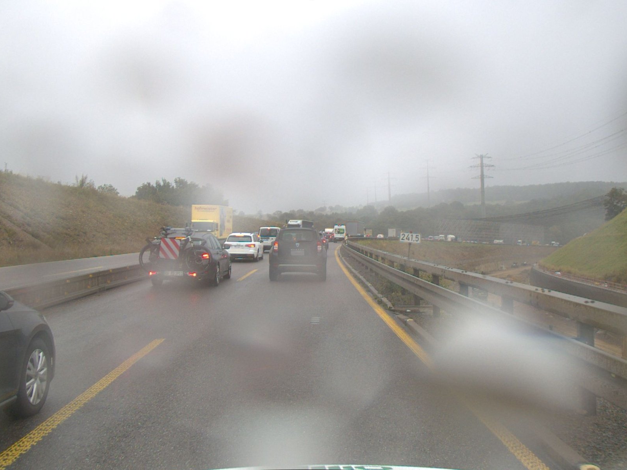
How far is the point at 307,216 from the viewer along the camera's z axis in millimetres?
19030

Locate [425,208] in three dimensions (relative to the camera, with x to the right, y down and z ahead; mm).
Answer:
(2831, -624, 15947)

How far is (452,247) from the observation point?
51.9ft

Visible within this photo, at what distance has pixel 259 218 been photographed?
16164mm

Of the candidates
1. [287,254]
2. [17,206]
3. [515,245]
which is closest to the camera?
[515,245]

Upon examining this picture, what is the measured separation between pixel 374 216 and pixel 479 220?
8.47ft

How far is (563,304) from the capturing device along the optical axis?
18.2ft

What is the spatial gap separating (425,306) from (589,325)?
7945mm

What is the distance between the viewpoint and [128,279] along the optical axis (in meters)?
15.5

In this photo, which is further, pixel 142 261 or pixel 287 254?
pixel 287 254

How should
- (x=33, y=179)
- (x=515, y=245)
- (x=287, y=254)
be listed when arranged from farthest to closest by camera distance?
(x=33, y=179) → (x=287, y=254) → (x=515, y=245)

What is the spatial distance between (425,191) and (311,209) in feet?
14.2

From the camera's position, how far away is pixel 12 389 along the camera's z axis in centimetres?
473

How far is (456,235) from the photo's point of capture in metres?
15.8

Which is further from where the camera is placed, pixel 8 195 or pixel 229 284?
pixel 8 195

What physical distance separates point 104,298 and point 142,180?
9.57 feet

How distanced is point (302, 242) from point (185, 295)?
4.48 metres

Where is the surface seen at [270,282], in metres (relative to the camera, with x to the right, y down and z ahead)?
(-1.27, 1.36, 18.84)

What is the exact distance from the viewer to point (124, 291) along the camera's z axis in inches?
612

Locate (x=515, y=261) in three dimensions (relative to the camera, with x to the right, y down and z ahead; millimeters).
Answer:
(4931, 618, 15522)

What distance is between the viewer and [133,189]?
15.6m

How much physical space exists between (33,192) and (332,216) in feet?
161

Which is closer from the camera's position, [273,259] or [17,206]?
[273,259]
